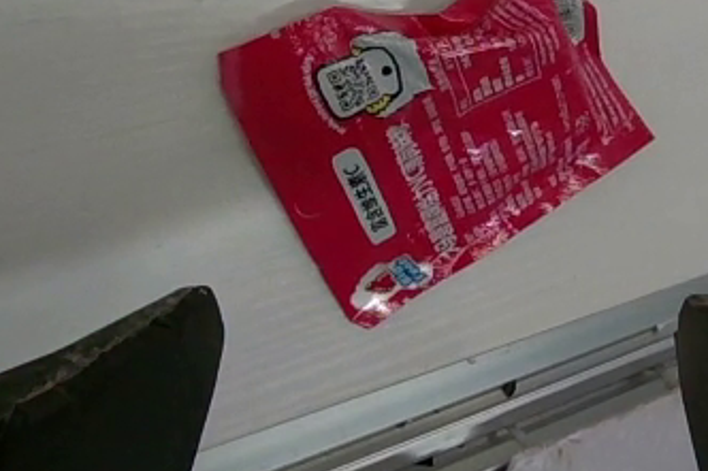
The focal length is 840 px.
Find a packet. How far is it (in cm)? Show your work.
Position in the image: (412, 135)
Endpoints: (281, 198), (596, 22)
Size in pixels = √((596 − 281)² + (198 − 22)²) = 361 px
True size ≈ 9.8 cm
Distance from the camera = focal length × true size ÷ size in pixels = 840 × 9.8 ÷ 361 = 22.8 cm
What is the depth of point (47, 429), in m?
0.093
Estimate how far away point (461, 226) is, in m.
0.239
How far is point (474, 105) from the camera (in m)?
0.219
